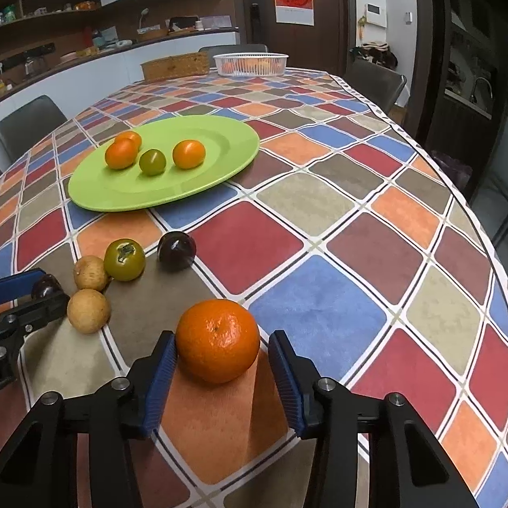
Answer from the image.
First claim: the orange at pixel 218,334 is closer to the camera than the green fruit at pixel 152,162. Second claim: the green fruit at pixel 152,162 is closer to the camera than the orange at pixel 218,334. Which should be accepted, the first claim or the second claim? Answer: The first claim
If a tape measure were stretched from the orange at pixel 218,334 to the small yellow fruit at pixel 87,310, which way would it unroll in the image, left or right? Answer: Left
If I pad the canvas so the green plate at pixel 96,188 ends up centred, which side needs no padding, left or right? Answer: Right
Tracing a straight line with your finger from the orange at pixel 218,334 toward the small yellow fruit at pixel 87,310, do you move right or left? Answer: Left
